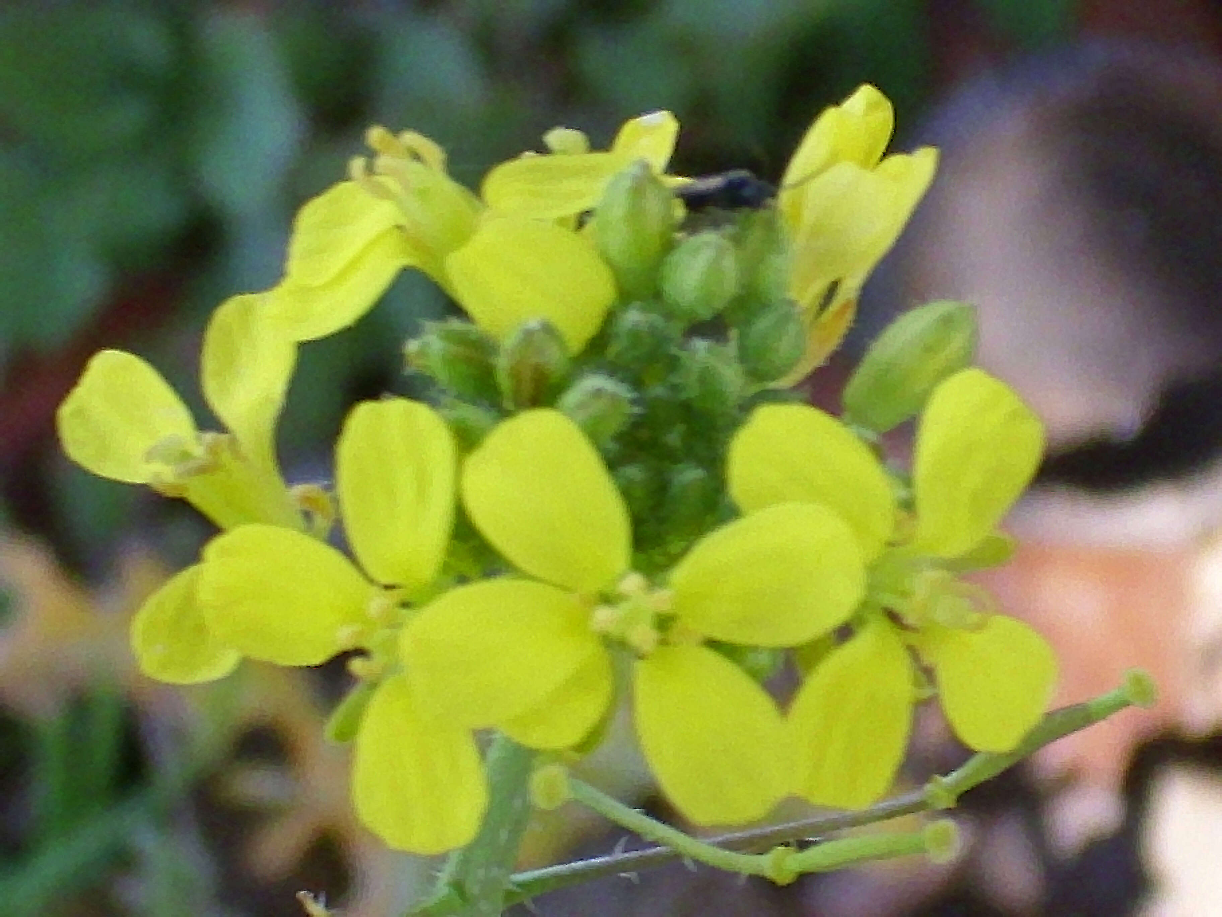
How long is the flower cluster at pixel (x=601, y=483) in actual size?
(A) 0.08 metres
(B) 0.04 metres
(C) 0.05 metres
(B)
Say the depth of the flower cluster at pixel (x=601, y=483).
(A) 0.07 metres
(B) 0.05 metres
(A)
